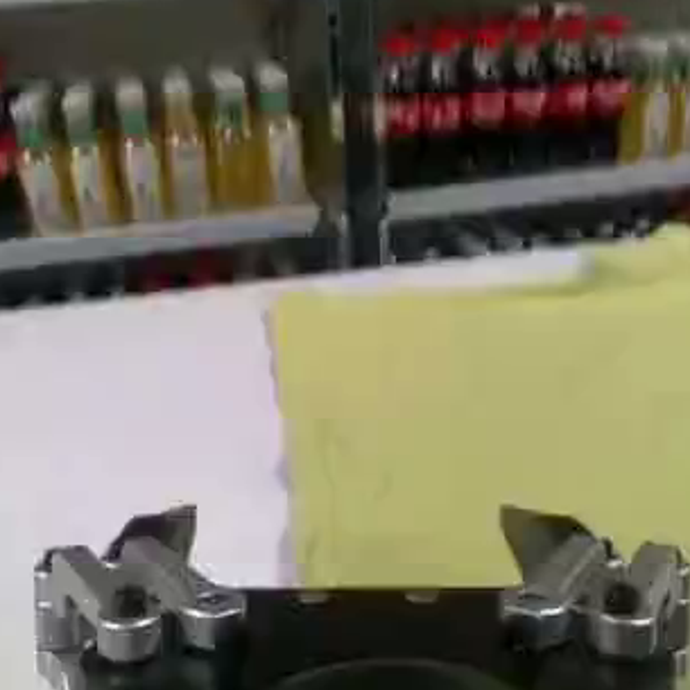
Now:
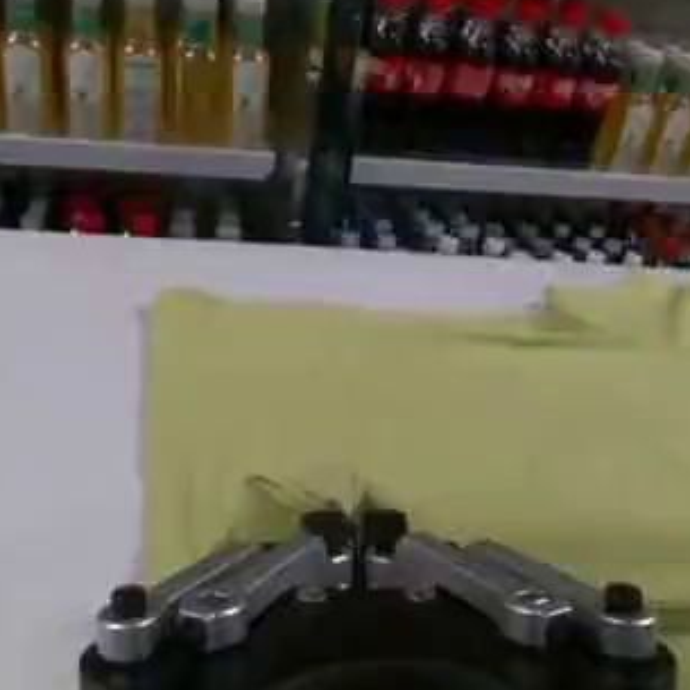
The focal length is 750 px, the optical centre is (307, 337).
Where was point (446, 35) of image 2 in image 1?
[456, 70]
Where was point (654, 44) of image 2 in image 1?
[659, 37]
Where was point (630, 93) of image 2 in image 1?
[644, 87]
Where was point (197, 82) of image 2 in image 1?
[237, 157]
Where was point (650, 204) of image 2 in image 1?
[689, 187]
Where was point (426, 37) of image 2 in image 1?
[438, 76]
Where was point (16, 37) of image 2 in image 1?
[79, 149]
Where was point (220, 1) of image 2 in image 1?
[248, 84]
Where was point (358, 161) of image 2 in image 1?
[393, 199]
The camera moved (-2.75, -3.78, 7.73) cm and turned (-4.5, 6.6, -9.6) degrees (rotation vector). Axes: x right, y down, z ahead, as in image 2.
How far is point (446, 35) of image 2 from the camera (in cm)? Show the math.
Same point in image 1: (456, 70)
Lens distortion: small
Corrected for the turn = (456, 70) rotated by (4.5, -6.6, 9.6) degrees = (419, 30)
Parallax in x = 419 - 446 = -27 px
Pixels from centre = 419 - 307 = 112 px
Depth = (focal length * move right - pixels from centre * move ahead) / parallax = (750 * (-2.75) - 112 * 7.73) / (-27) = (-2062.5 - 865.76) / (-27) = -2928.26 / (-27) = 108.5 cm
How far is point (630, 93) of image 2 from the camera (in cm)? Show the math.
Same point in image 1: (644, 87)
Lens distortion: small
Corrected for the turn = (644, 87) rotated by (4.5, -6.6, 9.6) degrees = (593, 86)
Parallax in x = 593 - 630 = -37 px
Pixels from centre = 593 - 307 = 286 px
Depth = (focal length * move right - pixels from centre * move ahead) / parallax = (750 * (-2.75) - 286 * 7.73) / (-37) = (-2062.5 - 2210.78) / (-37) = -4273.28 / (-37) = 115.5 cm
